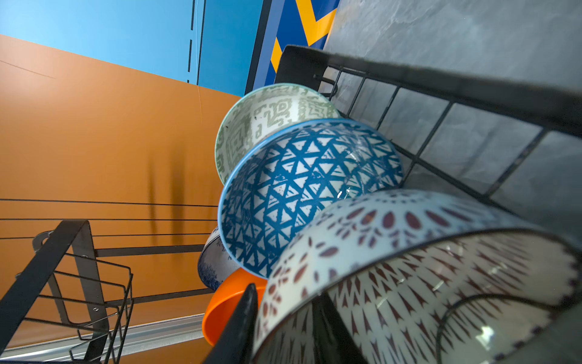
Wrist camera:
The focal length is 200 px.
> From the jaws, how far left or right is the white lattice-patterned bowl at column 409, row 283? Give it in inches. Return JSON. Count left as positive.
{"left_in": -2.9}
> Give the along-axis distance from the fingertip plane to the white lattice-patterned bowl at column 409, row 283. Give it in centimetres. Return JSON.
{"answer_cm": 1.7}
